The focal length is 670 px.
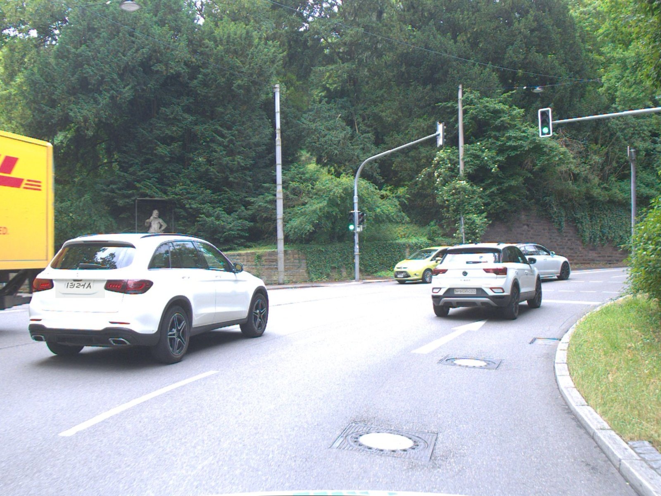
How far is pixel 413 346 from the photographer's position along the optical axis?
34.7ft

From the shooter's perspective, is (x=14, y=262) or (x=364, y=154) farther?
(x=364, y=154)

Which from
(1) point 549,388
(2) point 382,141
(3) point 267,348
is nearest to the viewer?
(1) point 549,388

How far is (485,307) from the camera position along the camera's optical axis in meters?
13.9

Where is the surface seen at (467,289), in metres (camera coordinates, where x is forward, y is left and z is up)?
(13.65, -2.79, -0.81)

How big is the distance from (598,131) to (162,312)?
133 feet

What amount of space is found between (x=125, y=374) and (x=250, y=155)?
28147 millimetres

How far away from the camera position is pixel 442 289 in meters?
13.9

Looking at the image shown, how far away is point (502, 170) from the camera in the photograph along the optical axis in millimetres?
37874

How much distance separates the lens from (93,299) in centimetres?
760

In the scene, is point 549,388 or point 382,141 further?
point 382,141

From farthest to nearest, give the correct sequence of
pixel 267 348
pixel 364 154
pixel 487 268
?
pixel 364 154 > pixel 487 268 > pixel 267 348

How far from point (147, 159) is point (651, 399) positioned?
31.9m

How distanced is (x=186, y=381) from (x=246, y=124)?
28426 millimetres

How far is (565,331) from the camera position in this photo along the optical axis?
12.3 m

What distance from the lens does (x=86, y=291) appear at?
755cm

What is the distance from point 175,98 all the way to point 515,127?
19.3 meters

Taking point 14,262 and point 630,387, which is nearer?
point 630,387

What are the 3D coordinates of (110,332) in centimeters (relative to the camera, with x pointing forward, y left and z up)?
(752, 251, -91)

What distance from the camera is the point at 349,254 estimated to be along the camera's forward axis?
110 ft

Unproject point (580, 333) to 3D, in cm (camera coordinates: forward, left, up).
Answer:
(1058, -391, -128)

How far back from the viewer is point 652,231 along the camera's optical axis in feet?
29.4

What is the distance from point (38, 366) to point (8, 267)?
347cm
